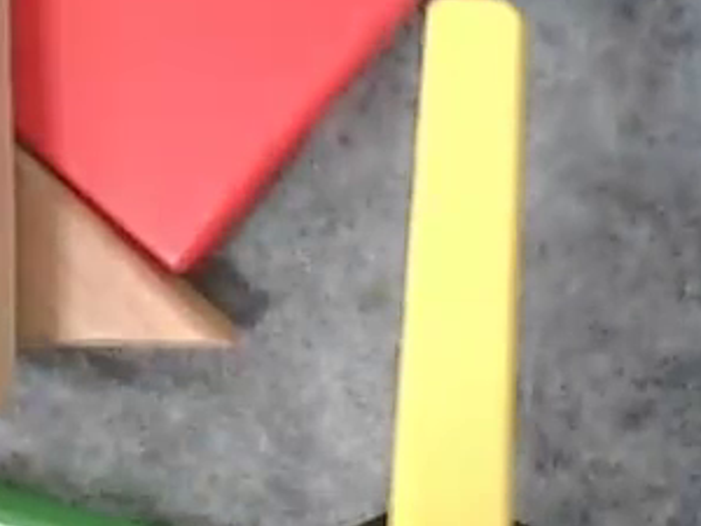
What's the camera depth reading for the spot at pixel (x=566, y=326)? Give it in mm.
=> 136 mm
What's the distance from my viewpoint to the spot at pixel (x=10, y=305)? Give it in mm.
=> 132 mm
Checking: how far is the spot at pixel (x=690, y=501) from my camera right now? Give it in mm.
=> 137 mm
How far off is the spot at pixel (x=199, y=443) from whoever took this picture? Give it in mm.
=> 144 mm
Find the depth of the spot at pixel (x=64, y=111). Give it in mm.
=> 133 mm
